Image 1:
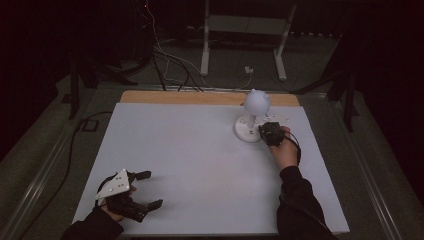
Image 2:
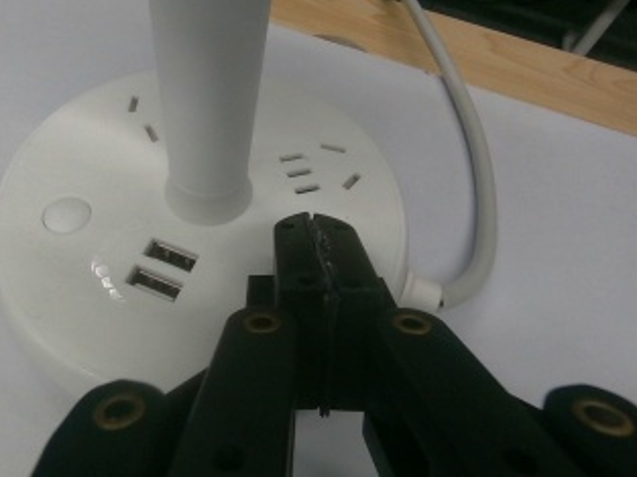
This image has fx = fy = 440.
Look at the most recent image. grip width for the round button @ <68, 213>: 12 millimetres
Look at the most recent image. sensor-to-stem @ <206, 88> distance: 85 millimetres
